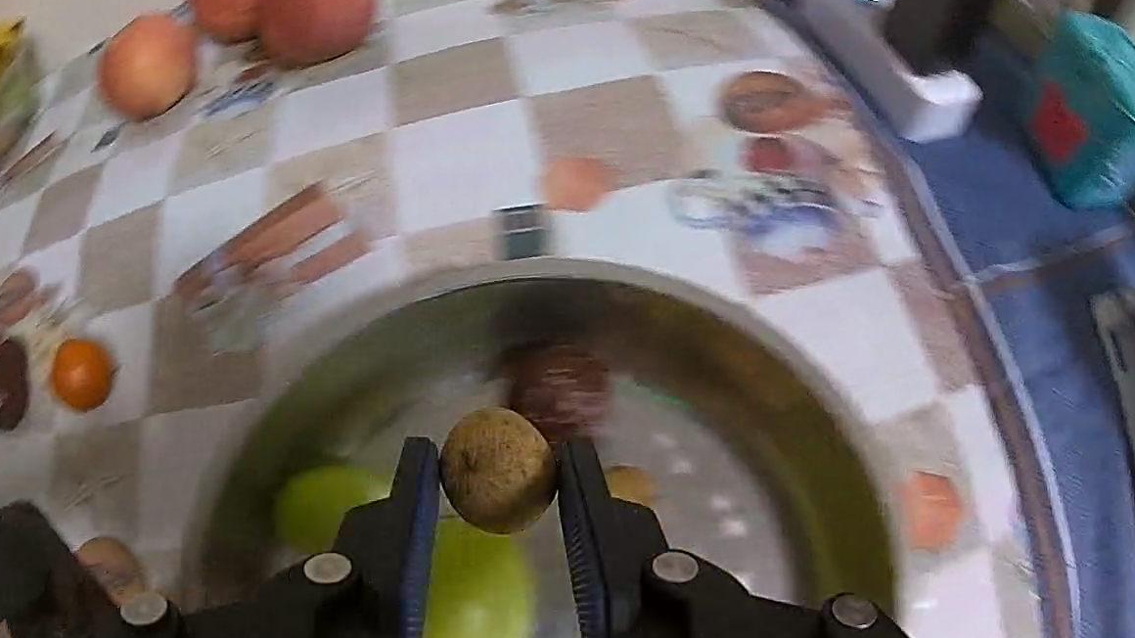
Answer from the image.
Scanning the photo from left to right, which object comes up first: the small round tan fruit at x=496, y=461 or the green fruit at x=311, y=506?
A) the small round tan fruit
B) the green fruit
B) the green fruit
With +z pointing forward from the camera, does the green fruit at x=311, y=506 have the greater z coordinate compared with the small round tan fruit at x=496, y=461?
A) no
B) yes
B) yes
After releasing the green fruit at x=311, y=506, which way in the camera image should the wrist move to get to the small round tan fruit at x=496, y=461, left or right?
A) right
B) left
A) right
